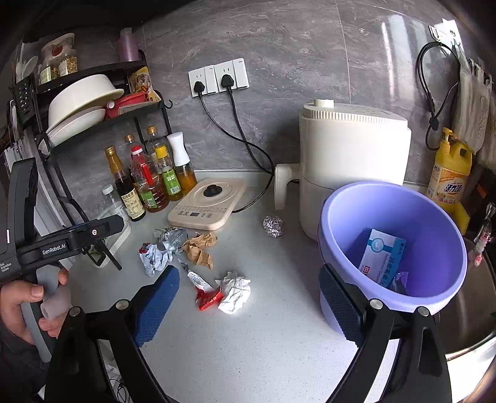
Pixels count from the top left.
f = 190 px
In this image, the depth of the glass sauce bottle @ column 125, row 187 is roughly 47.6cm.
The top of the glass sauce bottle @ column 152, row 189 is 19.1cm above the counter.
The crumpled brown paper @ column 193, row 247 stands 3.7cm high.
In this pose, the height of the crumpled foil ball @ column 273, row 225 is 3.8cm.
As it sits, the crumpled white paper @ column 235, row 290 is 2.4cm tall.
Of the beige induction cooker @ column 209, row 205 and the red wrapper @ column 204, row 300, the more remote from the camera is the beige induction cooker.
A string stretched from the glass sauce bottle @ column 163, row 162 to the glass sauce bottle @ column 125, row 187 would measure 14.3cm.
